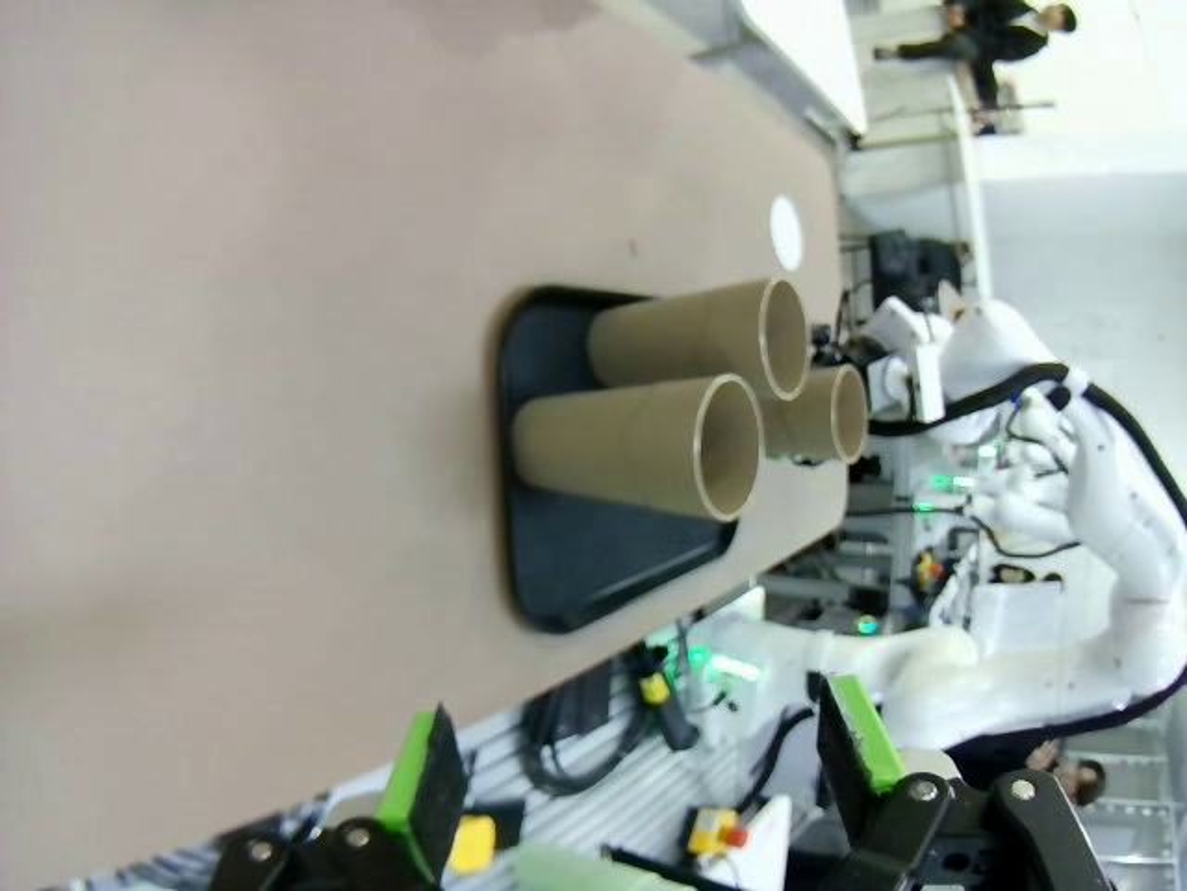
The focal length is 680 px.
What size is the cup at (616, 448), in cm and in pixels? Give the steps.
Actual span ~ 16.6 cm
Opposite edges: (514, 448), (761, 448)
Apparent span = 761 - 514 = 247 px
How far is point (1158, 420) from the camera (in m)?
3.342
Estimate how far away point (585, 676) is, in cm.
75.1
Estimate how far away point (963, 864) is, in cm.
8.1
